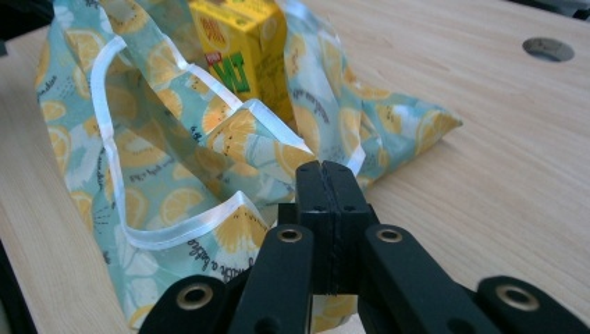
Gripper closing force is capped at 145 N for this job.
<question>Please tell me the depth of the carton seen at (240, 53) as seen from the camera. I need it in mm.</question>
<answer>214</answer>
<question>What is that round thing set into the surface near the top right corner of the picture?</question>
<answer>It's a round, greyish disc set into the wooden surface, like a cable hole cover.</answer>
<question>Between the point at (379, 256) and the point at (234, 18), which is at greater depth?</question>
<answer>point at (234, 18)</answer>
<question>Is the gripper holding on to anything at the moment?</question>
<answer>No, its black jaws are closed together and don't appear to be holding anything.</answer>
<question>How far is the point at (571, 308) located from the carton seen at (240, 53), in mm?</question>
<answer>263</answer>
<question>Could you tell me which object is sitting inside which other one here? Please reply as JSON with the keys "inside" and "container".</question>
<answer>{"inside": "yellow carton", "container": "lemon-patterned bag"}</answer>
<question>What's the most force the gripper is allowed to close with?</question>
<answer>145 N</answer>
